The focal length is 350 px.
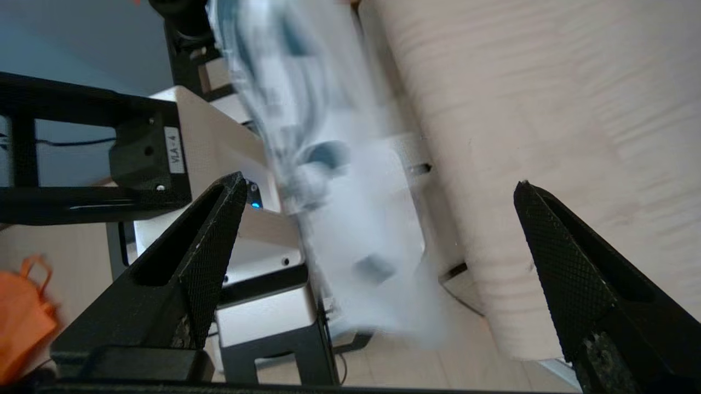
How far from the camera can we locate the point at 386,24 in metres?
0.353

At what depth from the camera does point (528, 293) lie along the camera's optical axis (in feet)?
0.887

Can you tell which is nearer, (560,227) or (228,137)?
(560,227)

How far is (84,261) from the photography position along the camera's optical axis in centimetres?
152.2

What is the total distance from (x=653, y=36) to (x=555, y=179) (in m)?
0.142

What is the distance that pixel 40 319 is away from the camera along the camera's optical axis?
149.8 cm

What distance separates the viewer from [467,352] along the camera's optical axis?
941mm

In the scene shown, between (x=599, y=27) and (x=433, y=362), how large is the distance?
2.933 ft

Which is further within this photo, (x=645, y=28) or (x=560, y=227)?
(x=645, y=28)

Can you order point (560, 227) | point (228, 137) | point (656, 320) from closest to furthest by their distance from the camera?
point (656, 320), point (560, 227), point (228, 137)

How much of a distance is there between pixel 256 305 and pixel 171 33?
0.487 metres

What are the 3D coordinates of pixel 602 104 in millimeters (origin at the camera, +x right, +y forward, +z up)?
(202, 282, 76)

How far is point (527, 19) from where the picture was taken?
312 millimetres

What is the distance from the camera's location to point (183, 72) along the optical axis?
61.8cm

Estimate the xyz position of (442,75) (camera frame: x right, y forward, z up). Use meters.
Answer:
(0.082, 0.322, 0.112)

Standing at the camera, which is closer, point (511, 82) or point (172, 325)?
point (172, 325)

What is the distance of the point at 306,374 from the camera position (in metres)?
0.467

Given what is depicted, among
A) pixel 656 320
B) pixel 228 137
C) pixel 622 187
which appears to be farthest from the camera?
pixel 228 137

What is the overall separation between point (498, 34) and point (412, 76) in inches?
3.29

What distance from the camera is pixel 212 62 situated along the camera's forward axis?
617 millimetres

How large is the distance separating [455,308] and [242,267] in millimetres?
666

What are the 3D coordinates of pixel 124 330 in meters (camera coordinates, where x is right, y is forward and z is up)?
(-0.040, 0.062, -0.023)

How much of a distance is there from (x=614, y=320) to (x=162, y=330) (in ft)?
0.299
